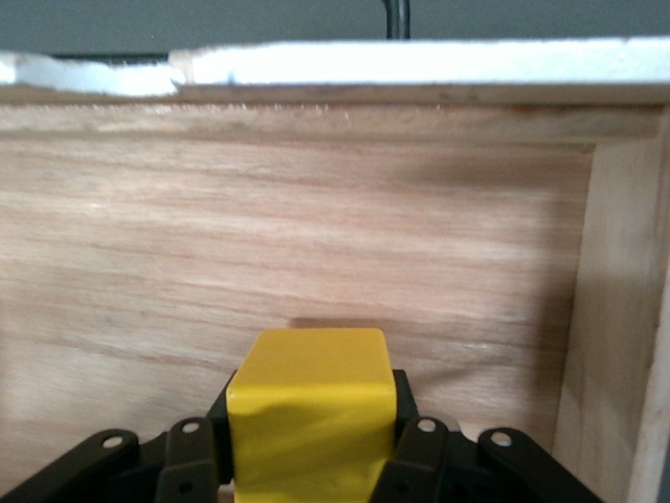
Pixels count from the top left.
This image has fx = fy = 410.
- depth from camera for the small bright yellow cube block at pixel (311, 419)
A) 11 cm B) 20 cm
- A)
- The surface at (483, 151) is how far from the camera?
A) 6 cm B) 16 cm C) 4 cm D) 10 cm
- B)
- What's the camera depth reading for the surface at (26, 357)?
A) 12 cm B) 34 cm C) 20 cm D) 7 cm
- C)
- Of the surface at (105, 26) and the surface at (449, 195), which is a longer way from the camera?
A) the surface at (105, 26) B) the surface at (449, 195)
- A)
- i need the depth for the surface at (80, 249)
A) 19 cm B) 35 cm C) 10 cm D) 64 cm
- A)
